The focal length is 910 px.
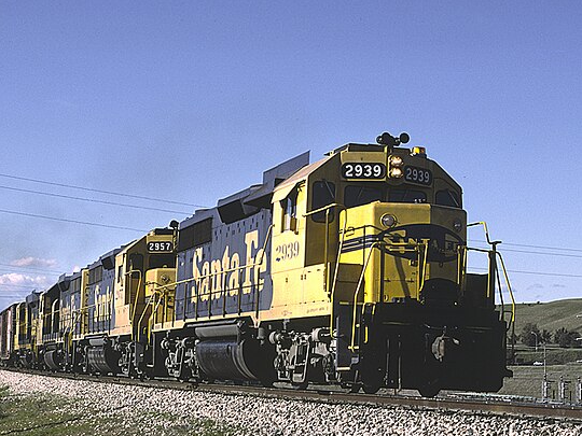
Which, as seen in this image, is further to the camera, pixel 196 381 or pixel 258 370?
pixel 196 381

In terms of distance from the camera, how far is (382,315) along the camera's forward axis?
12.6 metres

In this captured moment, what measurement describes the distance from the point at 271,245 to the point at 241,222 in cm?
225

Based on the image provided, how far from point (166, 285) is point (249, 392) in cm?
826

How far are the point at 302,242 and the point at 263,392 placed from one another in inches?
101

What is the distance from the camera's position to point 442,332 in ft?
41.3

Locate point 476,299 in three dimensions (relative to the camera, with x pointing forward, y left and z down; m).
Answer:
(13.45, -2.71, 1.20)

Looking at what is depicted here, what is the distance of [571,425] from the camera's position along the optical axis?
8.77 metres

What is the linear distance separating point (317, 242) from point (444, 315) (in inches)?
102

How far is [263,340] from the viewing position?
16006 millimetres

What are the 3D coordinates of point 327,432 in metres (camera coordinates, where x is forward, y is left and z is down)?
(11.40, -0.45, 2.69)

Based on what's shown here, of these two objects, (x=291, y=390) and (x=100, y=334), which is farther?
(x=100, y=334)

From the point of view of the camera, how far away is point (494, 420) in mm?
9649

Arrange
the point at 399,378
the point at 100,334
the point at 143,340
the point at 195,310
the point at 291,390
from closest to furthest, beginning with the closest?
the point at 399,378, the point at 291,390, the point at 195,310, the point at 143,340, the point at 100,334

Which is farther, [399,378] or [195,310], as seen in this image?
[195,310]

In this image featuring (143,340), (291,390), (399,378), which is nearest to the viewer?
(399,378)

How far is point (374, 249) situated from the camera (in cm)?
1318

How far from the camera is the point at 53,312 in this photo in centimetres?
3922

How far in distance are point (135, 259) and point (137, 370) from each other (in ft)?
10.5

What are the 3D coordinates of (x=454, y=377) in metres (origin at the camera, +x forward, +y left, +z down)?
(12.64, -2.25, 2.20)

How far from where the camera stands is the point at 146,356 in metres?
23.6

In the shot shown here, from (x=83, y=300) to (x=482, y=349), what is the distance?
2238cm

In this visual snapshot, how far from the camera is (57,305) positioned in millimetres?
38677
